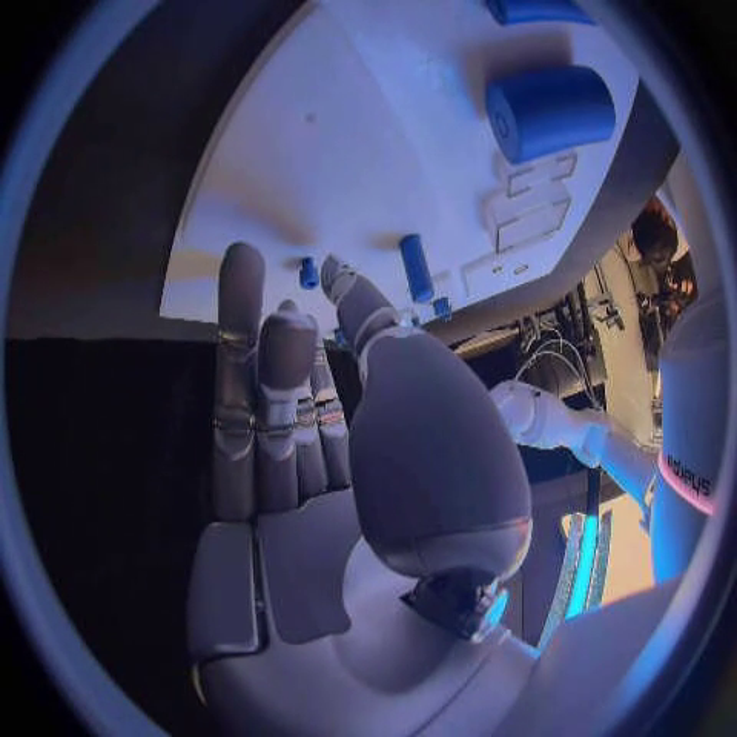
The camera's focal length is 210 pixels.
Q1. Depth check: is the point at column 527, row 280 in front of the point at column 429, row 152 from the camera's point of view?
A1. no

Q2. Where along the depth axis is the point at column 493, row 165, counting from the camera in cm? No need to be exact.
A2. 9

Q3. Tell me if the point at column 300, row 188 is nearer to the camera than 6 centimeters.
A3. no

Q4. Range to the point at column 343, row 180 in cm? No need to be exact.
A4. 9

